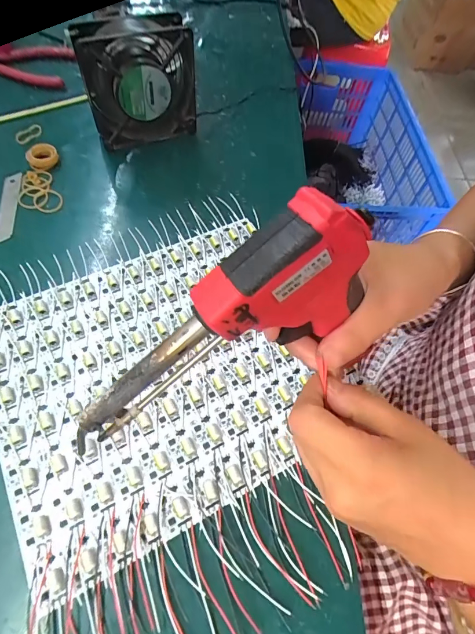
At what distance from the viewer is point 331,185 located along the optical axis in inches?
59.39

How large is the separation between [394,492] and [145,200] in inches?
14.68

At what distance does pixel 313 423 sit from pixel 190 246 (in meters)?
0.248

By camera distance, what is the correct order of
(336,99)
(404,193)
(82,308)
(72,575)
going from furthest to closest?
(336,99)
(404,193)
(82,308)
(72,575)

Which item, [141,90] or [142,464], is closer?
[142,464]

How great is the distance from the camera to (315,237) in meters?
0.160

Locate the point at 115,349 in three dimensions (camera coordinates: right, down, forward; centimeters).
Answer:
(-10.7, 2.9, 31.8)

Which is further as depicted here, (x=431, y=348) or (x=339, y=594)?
(x=431, y=348)

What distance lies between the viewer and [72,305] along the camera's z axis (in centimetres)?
34.0

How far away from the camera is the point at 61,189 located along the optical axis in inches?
16.22

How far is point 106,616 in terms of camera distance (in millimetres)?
236

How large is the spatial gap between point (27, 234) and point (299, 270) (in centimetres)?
33.2

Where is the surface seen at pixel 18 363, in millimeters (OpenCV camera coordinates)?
(-188, 39, 310)

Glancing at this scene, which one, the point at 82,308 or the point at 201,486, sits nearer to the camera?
the point at 201,486

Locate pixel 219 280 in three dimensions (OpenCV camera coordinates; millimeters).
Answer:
(-9, -18, 172)

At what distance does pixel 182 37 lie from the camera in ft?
1.237

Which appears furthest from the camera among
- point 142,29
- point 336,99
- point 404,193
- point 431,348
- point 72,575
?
point 336,99

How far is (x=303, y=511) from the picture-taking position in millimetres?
270

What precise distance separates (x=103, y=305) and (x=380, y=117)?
1233mm

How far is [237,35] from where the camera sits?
589mm

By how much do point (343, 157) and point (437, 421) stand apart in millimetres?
1285

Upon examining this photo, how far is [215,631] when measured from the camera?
0.232m

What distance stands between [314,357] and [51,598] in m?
0.233
